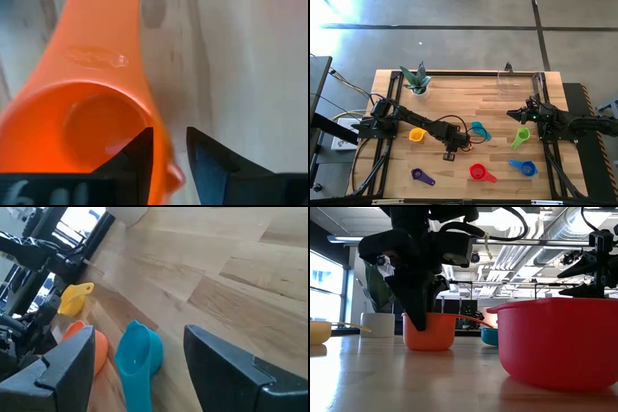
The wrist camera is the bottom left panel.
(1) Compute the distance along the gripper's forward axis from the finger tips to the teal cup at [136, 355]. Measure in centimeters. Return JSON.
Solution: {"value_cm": 15.7}
